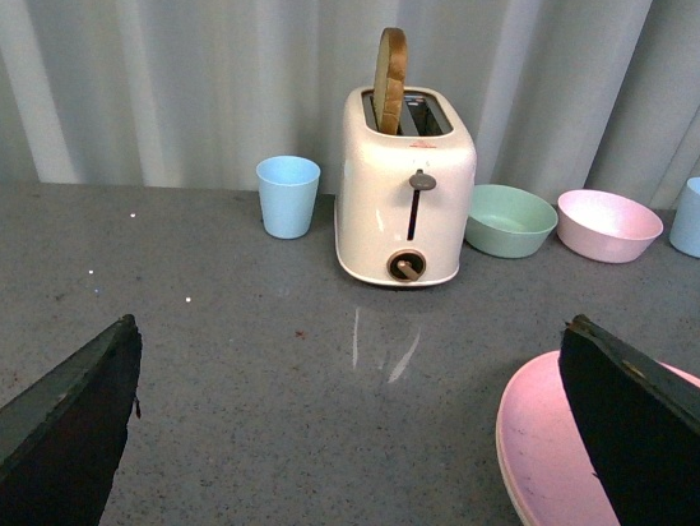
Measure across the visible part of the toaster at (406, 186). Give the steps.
True span ≈ 13.0 cm
Edges: (341, 181), (471, 192)
Apparent span = √((471 − 341)² + (192 − 181)²) = 130 px
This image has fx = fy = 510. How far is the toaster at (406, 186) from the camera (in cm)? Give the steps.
Distance from the camera = focal length × true span / apparent span = 510 × 13.0 / 130 = 51.0 cm
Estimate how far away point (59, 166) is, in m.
0.735
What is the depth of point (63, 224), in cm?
65.7
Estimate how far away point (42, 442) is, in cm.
6.7
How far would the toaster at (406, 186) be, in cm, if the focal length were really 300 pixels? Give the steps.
Distance from the camera = focal length × true span / apparent span = 300 × 13.0 / 130 = 30.0 cm
